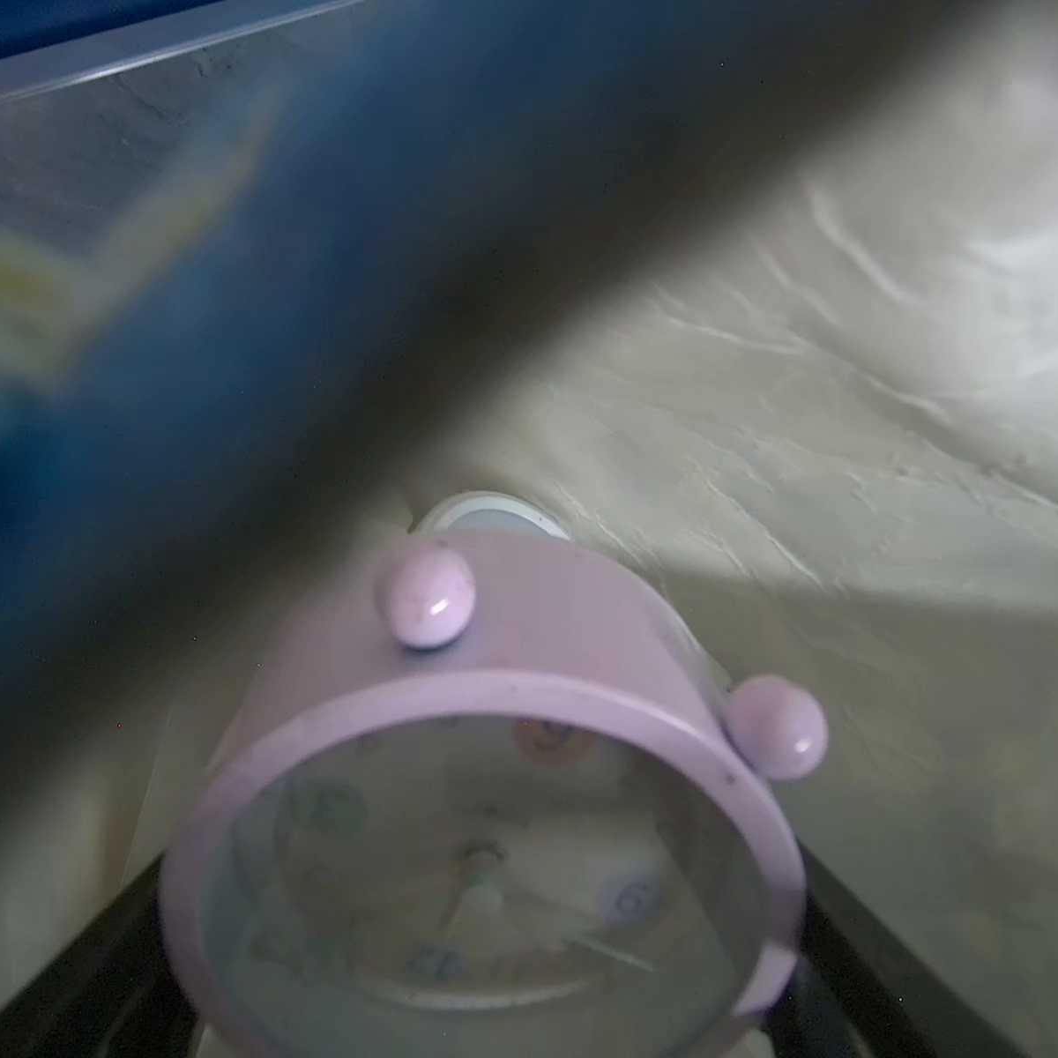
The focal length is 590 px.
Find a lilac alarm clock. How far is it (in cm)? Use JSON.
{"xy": [484, 826], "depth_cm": 8.6}
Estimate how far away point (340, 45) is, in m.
0.35
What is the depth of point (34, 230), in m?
0.28
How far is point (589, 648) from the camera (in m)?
0.07
